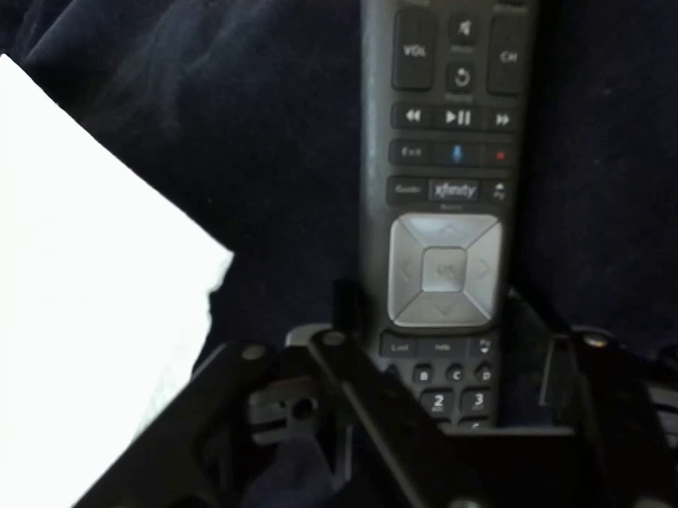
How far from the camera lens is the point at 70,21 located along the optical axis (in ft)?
0.89

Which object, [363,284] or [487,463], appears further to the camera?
[363,284]

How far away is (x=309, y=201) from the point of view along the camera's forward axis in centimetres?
17.1

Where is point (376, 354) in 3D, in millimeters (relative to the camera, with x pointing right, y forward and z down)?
(11, 155, 30)

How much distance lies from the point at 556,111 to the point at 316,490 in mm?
145

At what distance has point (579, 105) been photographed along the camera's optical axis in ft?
0.49

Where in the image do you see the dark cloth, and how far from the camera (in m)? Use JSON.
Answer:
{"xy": [646, 175], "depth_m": 0.147}

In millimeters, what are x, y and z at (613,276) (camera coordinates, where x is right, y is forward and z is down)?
(80, 155, 7)

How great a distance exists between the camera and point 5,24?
1.205ft

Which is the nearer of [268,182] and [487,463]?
[487,463]

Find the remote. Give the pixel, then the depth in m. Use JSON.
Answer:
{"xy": [449, 204], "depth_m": 0.148}

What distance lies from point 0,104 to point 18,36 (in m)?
0.10

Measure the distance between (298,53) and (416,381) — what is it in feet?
0.37

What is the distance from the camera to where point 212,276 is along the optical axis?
146mm

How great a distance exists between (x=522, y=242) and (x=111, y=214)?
0.441 ft

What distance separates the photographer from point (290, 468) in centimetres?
18.0

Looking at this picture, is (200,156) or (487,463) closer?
(487,463)

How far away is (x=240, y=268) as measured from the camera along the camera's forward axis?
17.8cm

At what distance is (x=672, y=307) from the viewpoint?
0.15 meters
